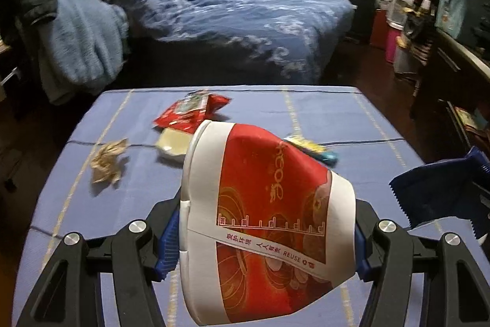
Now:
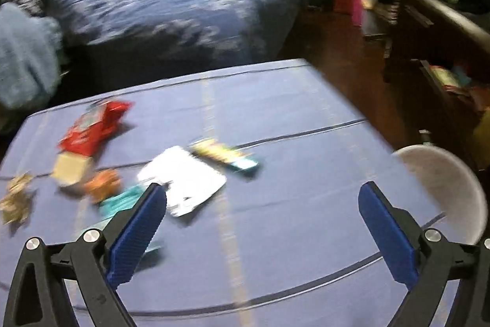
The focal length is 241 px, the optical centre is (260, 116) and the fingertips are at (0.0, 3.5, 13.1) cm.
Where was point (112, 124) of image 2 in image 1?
[211, 112]
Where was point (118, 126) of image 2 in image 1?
[213, 115]
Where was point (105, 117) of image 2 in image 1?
[207, 106]
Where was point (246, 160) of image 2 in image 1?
[328, 154]
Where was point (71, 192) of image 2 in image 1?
[174, 161]
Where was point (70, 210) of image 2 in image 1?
[174, 176]
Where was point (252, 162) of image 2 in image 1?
[332, 156]
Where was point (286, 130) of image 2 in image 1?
[352, 138]
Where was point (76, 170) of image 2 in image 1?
[186, 144]
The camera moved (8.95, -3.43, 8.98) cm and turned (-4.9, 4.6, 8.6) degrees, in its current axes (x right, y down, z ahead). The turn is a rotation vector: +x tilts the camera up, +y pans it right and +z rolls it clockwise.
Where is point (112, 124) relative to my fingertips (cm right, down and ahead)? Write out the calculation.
Same point in image 1: (211, 112)
Lens distortion: too large to triangulate
Estimated depth ≈ 28.2 cm
Right of the camera ≈ -20.0 cm
Down from the camera ≈ 1.1 cm
Offset = (right, down, depth) - fingertips = (-20.0, 1.1, 28.2) - (0.0, 3.5, 13.1) = (-20.0, -2.4, 15.1) cm
Between the fingers? no
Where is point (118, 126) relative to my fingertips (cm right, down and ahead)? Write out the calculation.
Same point in image 1: (213, 115)
Lens distortion: too large to triangulate
Estimated depth ≈ 29.8 cm
Right of the camera ≈ -20.0 cm
Down from the camera ≈ 1.4 cm
Offset = (right, down, depth) - fingertips = (-20.0, 1.4, 29.8) - (0.0, 3.5, 13.1) = (-20.0, -2.1, 16.7) cm
Between the fingers? no
